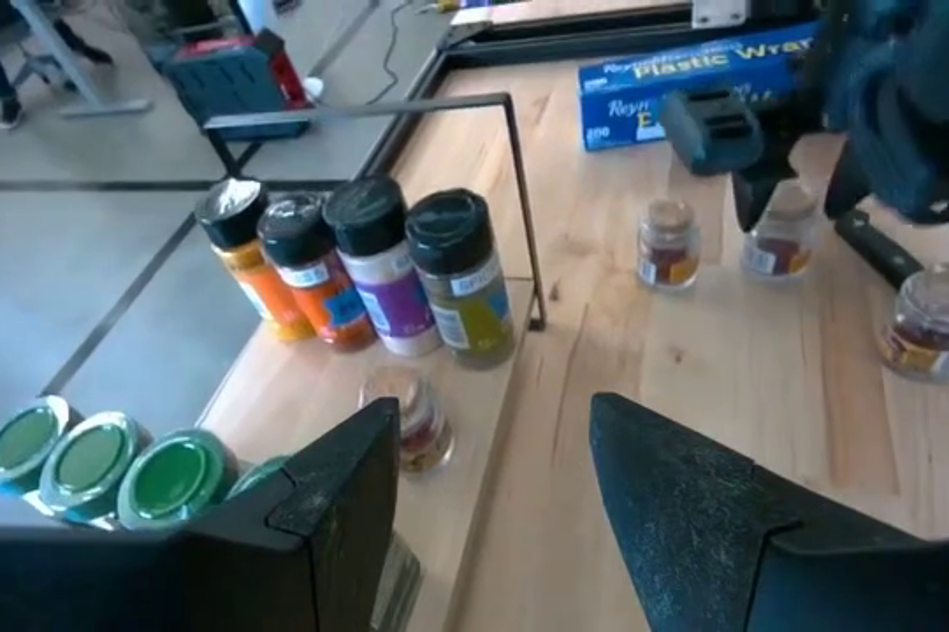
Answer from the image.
**How should I move — left/right, up/down — so the gripper aims at the spice jar near column 366, row 208, in inches?**
That's 1.9 in left and 0.4 in up.

**tcp to the dark-handled knife along the approach axis, how far
Answer in inches.**
The dark-handled knife is 10.6 in ahead.

**How far must the jaws travel forward to reach the level of the spice jar near column 366, row 208, in inches?**
Roughly 7.9 in.

**Where is the dark-handled knife left-right relative to the gripper fingers, and how far, in inches?**
Something like 11.0 in right.

